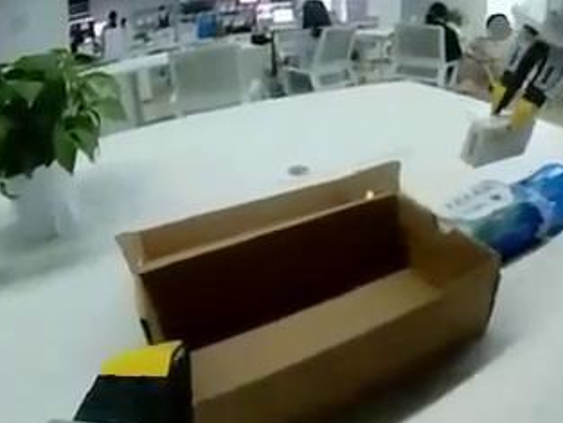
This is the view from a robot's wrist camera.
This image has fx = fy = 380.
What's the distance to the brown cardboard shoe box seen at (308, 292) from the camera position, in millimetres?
~405 mm
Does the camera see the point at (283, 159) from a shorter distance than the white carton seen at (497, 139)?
no
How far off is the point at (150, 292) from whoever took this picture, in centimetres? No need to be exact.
~34 cm
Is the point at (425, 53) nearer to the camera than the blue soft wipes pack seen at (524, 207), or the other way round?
the blue soft wipes pack seen at (524, 207)
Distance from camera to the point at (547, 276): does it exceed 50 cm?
no
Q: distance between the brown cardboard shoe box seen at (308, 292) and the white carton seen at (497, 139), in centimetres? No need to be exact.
~30 cm
